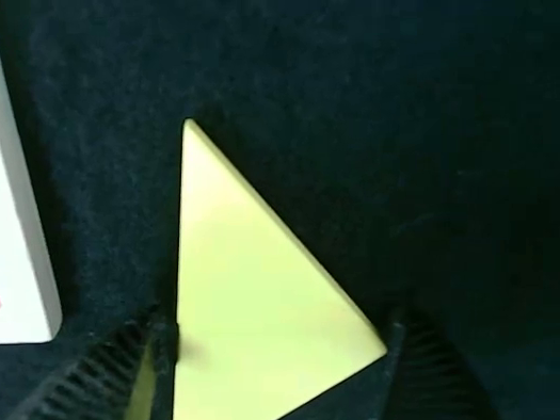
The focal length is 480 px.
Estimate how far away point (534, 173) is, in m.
0.100
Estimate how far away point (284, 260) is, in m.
0.105
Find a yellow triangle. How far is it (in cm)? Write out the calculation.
Location: (274, 334)
Opposite edges: (178, 299), (355, 306)
Apparent size = √((355 − 178)² + (306 − 299)²) = 177 px
Actual size ≈ 4.0 cm
Depth = focal length × actual size / apparent size = 480 × 4.0 / 177 = 10.8 cm
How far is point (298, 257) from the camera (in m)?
0.105
